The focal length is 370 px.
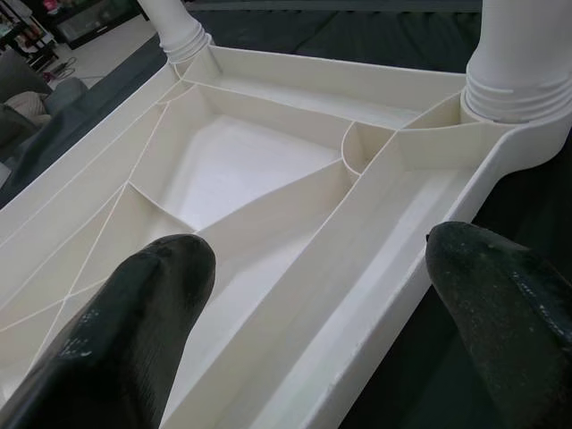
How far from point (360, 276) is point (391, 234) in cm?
2.7

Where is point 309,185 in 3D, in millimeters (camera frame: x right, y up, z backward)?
(8, 14, -204)

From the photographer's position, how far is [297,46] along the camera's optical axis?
377mm

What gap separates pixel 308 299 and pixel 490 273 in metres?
0.117

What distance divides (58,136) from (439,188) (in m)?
0.490

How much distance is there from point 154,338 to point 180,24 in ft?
1.155

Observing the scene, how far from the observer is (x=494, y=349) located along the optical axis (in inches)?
2.81

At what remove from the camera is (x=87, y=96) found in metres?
0.529

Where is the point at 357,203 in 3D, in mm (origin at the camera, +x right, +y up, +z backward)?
(32, 3, -187)

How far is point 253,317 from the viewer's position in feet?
0.513

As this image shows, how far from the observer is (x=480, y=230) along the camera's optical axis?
0.275 feet

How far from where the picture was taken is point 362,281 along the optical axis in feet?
0.581

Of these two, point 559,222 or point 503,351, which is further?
point 559,222

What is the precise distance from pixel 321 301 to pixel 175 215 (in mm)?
133

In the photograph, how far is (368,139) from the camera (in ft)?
0.698

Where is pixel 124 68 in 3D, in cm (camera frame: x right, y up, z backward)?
(-25.2, 20.8, -52.9)

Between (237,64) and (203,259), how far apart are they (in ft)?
0.974

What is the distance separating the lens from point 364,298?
17.1 cm

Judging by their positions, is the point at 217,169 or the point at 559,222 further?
the point at 217,169

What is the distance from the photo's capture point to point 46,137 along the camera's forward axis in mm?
484

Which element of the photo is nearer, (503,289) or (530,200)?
(503,289)

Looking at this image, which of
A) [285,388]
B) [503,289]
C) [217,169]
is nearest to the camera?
[503,289]

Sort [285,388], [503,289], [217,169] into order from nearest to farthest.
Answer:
[503,289] → [285,388] → [217,169]
